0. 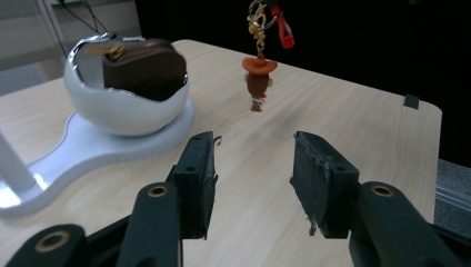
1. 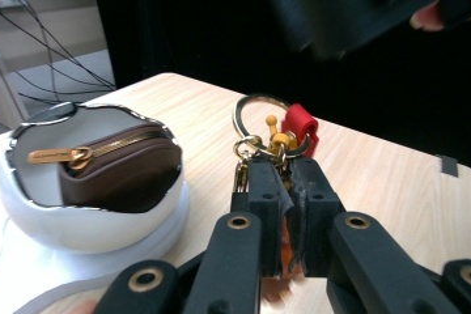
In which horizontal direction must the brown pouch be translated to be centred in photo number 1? Right
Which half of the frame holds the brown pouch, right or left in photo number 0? Left
